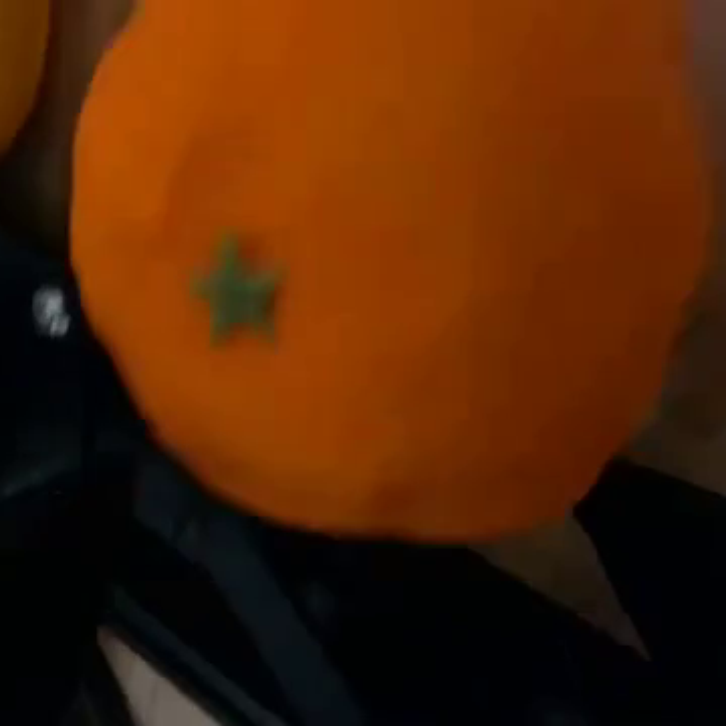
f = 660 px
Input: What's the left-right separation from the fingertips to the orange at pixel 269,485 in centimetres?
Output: That's 1.5 centimetres left.
